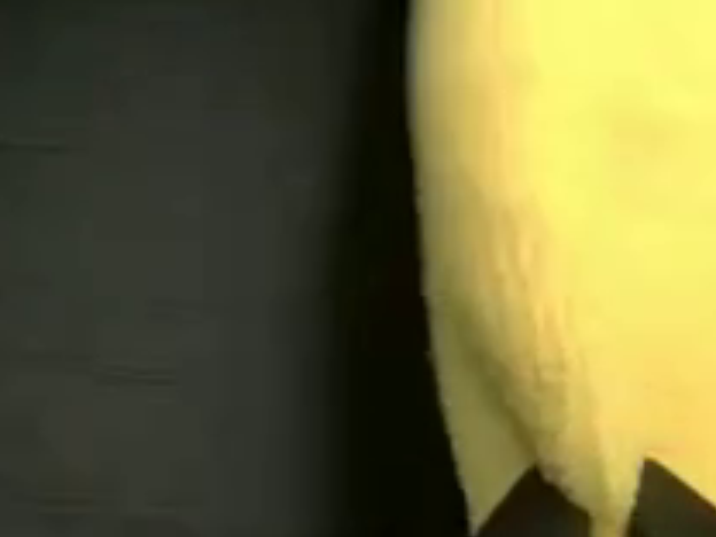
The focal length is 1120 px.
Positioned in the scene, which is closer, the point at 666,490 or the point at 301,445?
the point at 666,490

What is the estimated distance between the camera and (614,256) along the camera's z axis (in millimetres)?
138

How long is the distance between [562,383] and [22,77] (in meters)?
0.063

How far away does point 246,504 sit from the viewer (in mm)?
110

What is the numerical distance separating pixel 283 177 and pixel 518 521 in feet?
0.177

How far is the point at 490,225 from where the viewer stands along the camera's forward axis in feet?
0.410

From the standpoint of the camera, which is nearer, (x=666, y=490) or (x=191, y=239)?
(x=666, y=490)

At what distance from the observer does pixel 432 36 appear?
141mm

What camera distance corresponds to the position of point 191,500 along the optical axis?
0.108 m

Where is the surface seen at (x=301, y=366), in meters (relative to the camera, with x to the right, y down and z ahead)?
(-0.006, 0.010, 0.118)

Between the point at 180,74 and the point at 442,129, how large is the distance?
0.030 m

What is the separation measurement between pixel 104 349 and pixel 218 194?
0.022 m

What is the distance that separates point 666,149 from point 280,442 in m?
0.070

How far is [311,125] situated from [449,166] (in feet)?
0.055

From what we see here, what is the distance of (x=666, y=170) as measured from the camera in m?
0.148

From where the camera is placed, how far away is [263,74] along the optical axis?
132 mm

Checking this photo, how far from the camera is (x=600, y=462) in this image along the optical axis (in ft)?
0.324

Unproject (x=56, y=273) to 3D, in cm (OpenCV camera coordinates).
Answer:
(-2.9, 0.1, 11.2)

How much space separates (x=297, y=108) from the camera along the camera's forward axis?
13.2 centimetres

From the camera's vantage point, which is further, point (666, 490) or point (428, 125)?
point (428, 125)

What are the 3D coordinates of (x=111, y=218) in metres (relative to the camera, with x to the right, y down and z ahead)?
(-0.024, -0.005, 0.117)

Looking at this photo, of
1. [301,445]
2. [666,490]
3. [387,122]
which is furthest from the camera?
[387,122]

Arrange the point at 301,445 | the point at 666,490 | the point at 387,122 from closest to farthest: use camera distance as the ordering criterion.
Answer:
the point at 666,490
the point at 301,445
the point at 387,122
